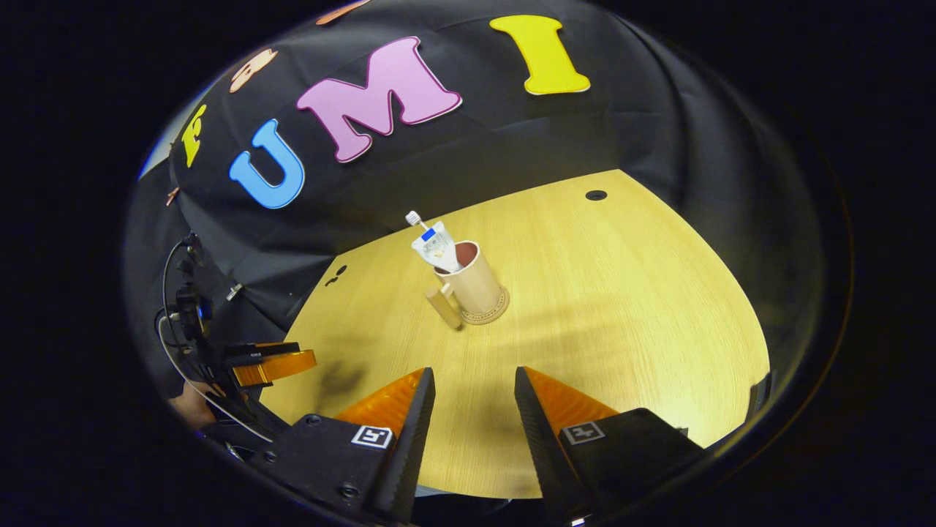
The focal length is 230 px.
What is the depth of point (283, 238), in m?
0.66
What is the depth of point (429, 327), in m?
0.39
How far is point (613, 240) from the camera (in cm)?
35.9
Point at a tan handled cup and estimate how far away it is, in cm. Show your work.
Pixel: (482, 297)
Edges: (433, 307), (491, 271)
Apparent span = √((491 − 433)² + (307 − 271)²) = 68 px
True span ≈ 10.0 cm
Distance from the camera = focal length × true span ÷ apparent span = 230 × 10.0 ÷ 68 = 33.8 cm
